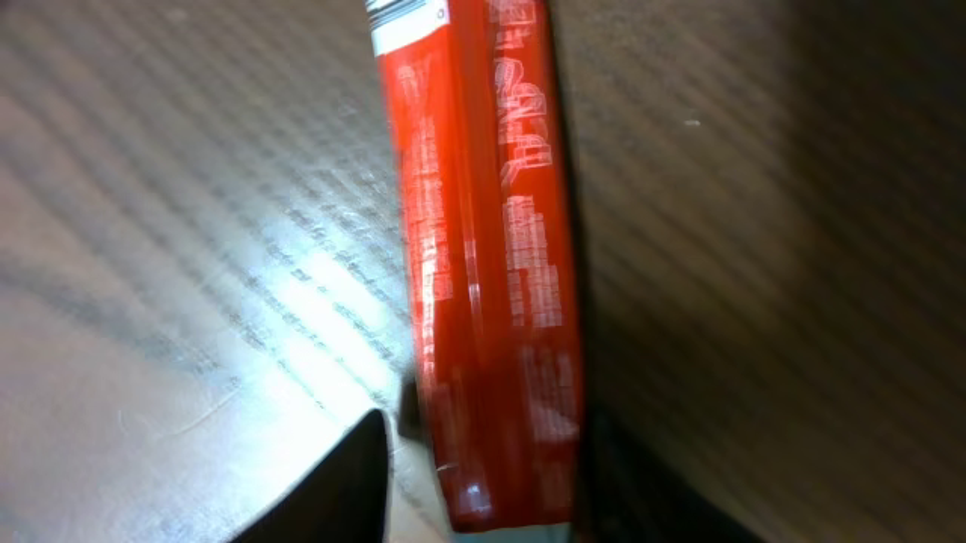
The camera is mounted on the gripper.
What about the packet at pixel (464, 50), within 1 inch of the jaw tips? Answer yes or no. No.
